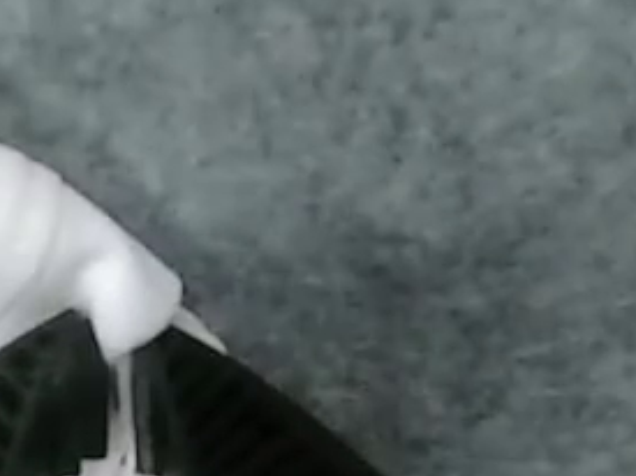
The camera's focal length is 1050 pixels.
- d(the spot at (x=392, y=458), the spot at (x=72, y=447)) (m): 0.04
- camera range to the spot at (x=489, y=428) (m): 0.13
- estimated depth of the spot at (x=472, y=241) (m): 0.12
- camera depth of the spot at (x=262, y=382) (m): 0.12
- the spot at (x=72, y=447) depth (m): 0.12
